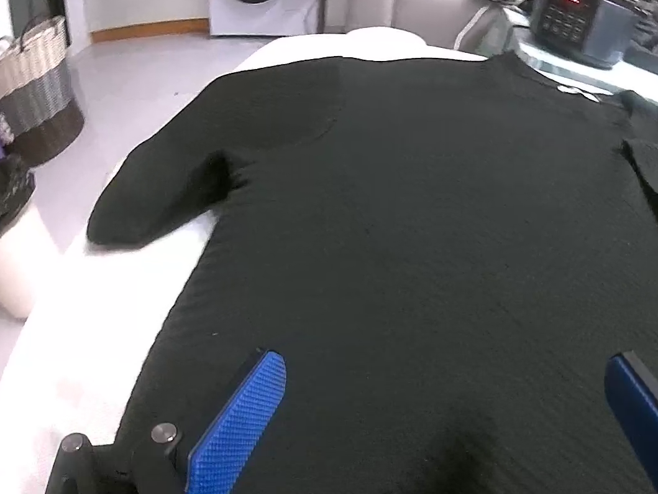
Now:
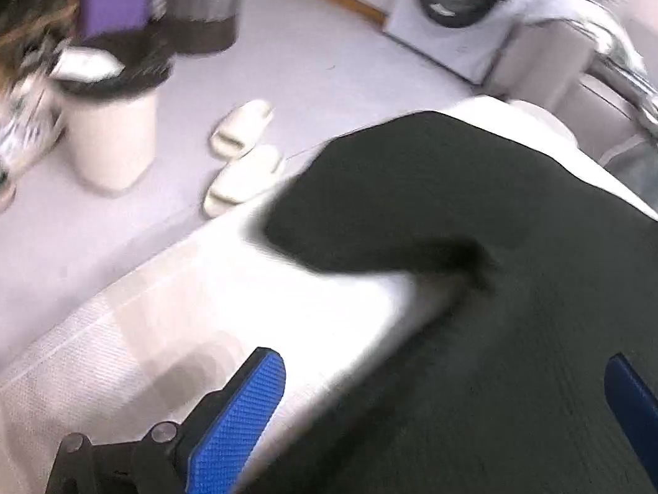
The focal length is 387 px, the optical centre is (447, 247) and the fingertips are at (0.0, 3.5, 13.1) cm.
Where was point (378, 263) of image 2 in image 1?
[182, 212]
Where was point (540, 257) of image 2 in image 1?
[337, 141]
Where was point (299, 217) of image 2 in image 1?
[113, 214]
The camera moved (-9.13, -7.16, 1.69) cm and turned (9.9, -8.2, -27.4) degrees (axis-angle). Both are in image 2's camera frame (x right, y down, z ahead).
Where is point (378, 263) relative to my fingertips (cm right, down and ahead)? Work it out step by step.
Same point in image 1: (182, 212)
Lens distortion: too large to triangulate
Depth: about 23.7 cm
Right of the camera = (x - centre x) * depth / focal length = (378 - 447) * 23.7 / 387 = -4.2 cm
Down from the camera = (y - centre y) * depth / focal length = (263 - 247) * 23.7 / 387 = 1.0 cm
Offset = (right, down, depth) - fingertips = (-4.2, 1.0, 23.7) - (0.0, 3.5, 13.1) = (-4.2, -2.5, 10.6) cm
Would closing now pinch that exact spot? no
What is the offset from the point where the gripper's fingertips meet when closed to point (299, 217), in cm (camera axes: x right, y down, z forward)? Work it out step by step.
Same point in image 1: (113, 214)
Lens distortion: too large to triangulate
Depth: about 22.8 cm
Right of the camera: about -9.3 cm
Down from the camera: about -1.8 cm
Offset = (right, down, depth) - fingertips = (-9.3, -1.8, 22.8) - (0.0, 3.5, 13.1) = (-9.3, -5.3, 9.7) cm
Would closing now pinch that exact spot? no
